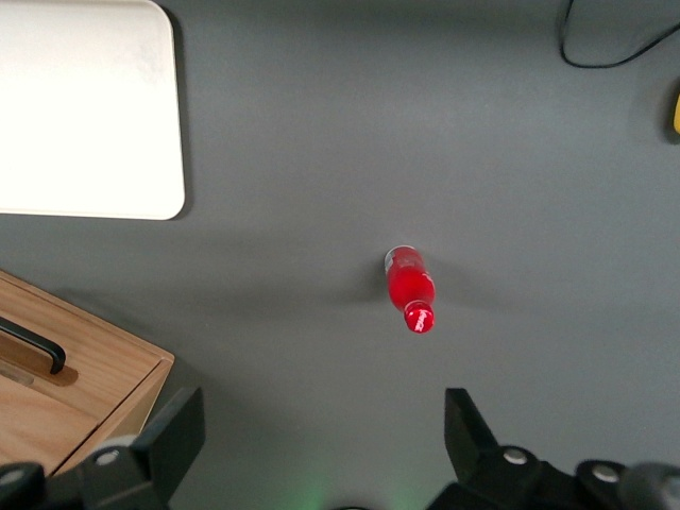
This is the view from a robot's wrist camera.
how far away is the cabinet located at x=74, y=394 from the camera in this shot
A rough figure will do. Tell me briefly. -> Maybe 48 cm.
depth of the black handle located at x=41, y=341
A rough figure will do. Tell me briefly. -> 48 cm.
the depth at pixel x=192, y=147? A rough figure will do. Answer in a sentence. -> I'd estimate 54 cm.
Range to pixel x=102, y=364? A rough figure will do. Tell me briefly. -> Roughly 54 cm.
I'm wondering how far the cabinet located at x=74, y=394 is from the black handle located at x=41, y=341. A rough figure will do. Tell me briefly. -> Roughly 7 cm.
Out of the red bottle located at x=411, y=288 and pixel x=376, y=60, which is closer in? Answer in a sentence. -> The closer one is the red bottle located at x=411, y=288.
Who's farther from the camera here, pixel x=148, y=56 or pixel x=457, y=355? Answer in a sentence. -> I'd go with pixel x=457, y=355.
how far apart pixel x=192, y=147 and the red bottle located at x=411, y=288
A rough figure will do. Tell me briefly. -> Roughly 34 cm in a straight line.
